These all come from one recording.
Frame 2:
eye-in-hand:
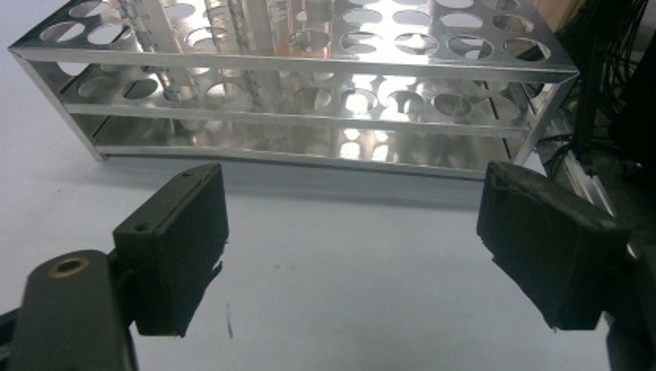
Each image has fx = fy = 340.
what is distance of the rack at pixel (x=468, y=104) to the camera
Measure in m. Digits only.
0.15
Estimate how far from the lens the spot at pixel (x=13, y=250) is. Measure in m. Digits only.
0.17
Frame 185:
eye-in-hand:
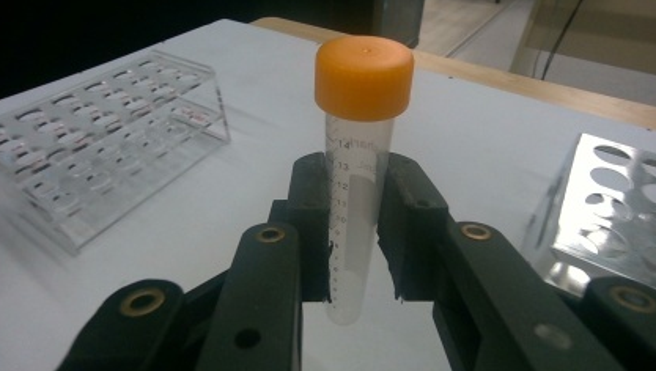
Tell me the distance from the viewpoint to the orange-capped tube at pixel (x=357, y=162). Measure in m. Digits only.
0.07
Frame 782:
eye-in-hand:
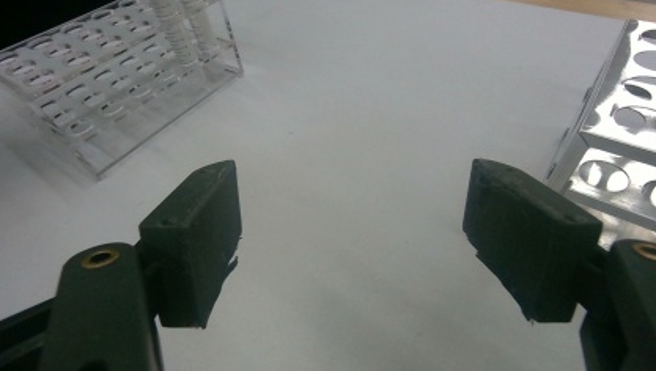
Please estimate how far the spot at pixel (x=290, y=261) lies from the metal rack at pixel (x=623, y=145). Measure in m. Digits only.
0.15
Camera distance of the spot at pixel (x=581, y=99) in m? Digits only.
0.25
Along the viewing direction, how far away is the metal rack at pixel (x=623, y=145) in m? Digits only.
0.12
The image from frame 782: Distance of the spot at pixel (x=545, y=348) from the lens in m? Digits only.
0.15
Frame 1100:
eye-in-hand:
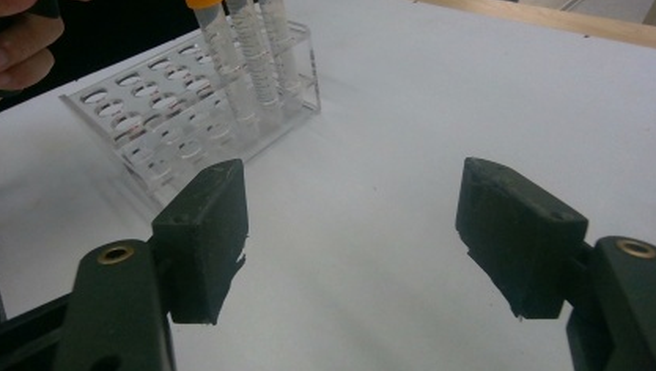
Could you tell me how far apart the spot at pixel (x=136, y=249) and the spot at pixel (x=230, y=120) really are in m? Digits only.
0.18
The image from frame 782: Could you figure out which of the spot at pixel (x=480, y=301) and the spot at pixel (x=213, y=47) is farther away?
spot at pixel (x=213, y=47)
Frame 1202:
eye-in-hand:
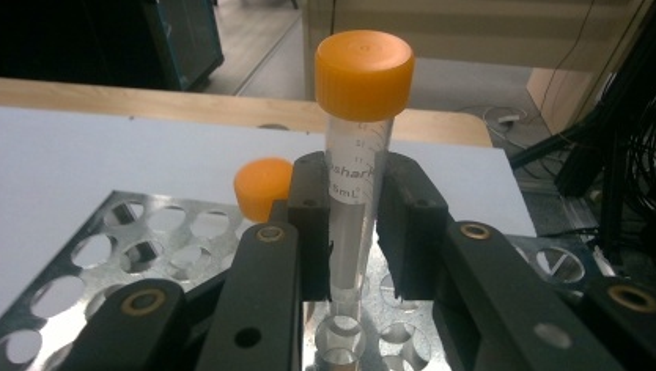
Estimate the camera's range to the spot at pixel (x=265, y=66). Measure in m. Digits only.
2.13
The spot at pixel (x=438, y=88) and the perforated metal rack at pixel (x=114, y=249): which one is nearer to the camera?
perforated metal rack at pixel (x=114, y=249)
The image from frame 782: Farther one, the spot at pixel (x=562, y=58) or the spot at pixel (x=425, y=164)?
spot at pixel (x=562, y=58)
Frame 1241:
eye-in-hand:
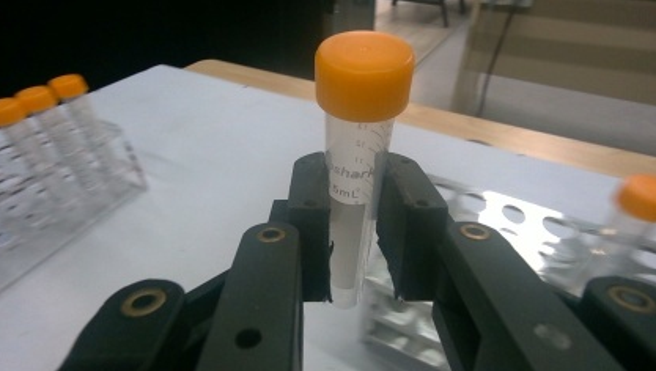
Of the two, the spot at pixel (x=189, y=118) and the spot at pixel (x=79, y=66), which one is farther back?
spot at pixel (x=79, y=66)
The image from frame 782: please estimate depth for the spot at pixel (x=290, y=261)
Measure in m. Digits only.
0.19
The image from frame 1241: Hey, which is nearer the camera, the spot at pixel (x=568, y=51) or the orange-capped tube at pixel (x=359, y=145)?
orange-capped tube at pixel (x=359, y=145)
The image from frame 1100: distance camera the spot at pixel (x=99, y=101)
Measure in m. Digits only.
0.21
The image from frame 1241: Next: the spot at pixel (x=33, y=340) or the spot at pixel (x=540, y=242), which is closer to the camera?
spot at pixel (x=540, y=242)
